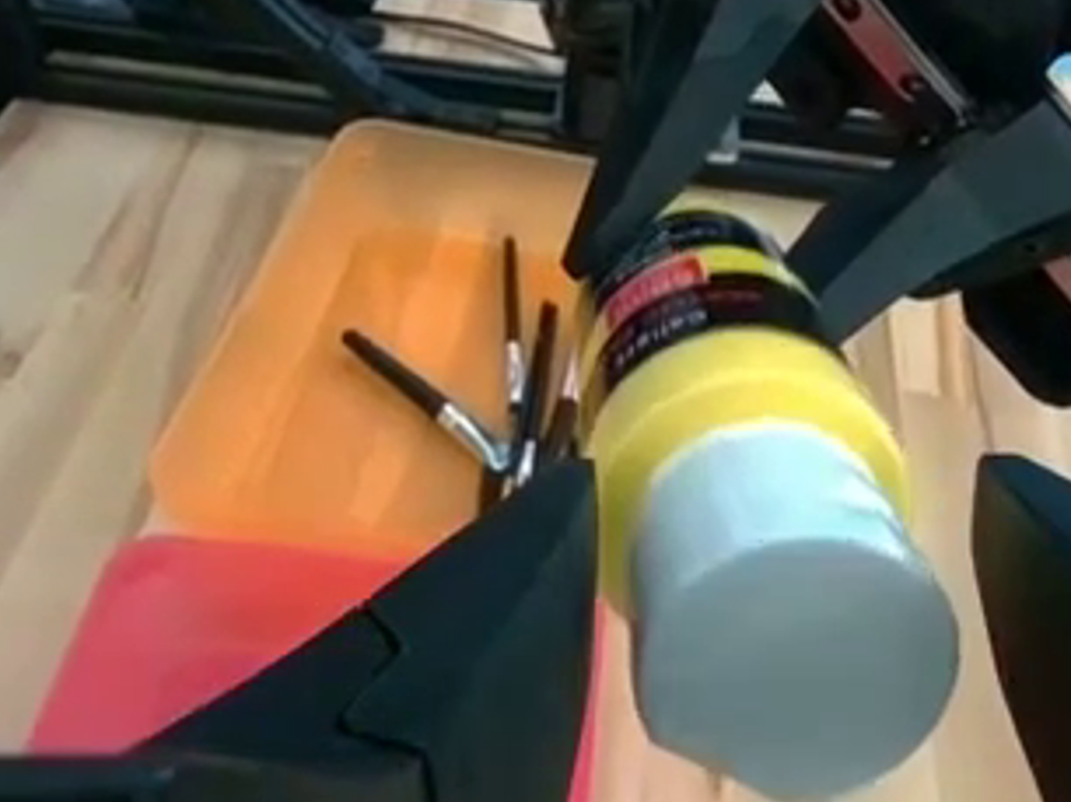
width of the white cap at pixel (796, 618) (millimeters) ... 25
